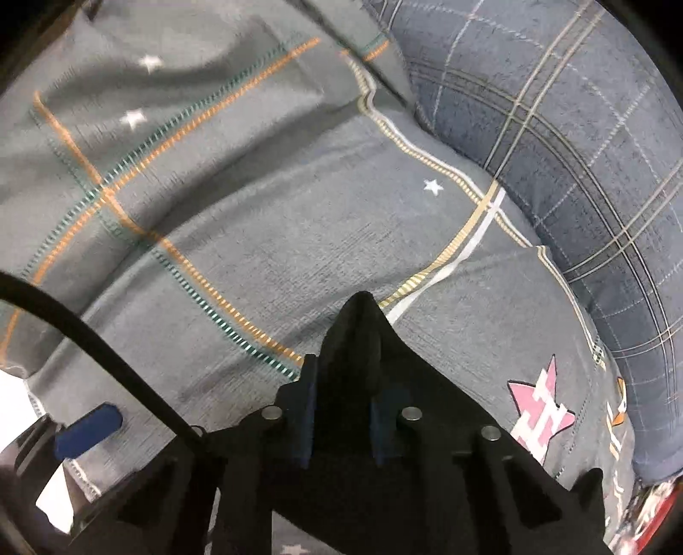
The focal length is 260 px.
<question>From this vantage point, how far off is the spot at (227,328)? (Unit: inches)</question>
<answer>5.2 in</answer>
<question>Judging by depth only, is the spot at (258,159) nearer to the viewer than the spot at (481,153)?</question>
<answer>yes</answer>
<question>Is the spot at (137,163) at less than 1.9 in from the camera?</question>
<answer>no</answer>
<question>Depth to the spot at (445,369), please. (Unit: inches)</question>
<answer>5.6 in</answer>
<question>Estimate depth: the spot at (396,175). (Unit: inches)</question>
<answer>7.4 in</answer>
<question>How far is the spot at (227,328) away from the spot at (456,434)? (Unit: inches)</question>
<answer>4.7 in</answer>
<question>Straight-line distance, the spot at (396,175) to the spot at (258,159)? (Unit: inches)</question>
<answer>4.1 in</answer>
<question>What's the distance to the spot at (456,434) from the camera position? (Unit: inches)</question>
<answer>2.6 in</answer>
